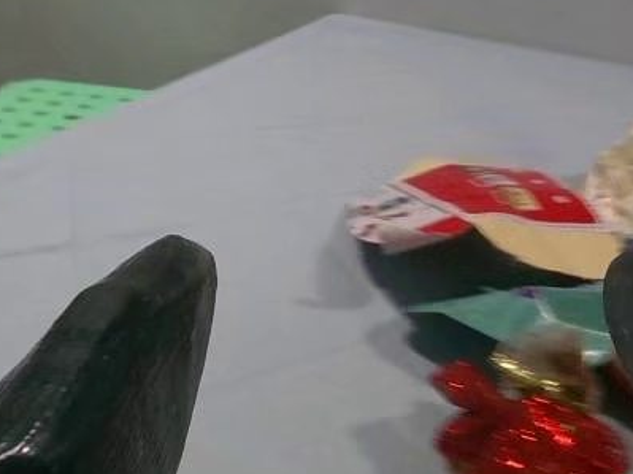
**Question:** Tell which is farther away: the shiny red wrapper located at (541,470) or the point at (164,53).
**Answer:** point at (164,53)

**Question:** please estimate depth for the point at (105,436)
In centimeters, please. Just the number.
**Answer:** 6.3

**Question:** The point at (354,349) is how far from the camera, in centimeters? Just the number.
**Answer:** 26.0

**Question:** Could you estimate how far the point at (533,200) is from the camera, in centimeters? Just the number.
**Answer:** 30.1

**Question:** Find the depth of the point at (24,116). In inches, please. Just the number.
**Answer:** 32.7

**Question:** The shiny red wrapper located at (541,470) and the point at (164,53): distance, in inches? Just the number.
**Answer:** 36.1

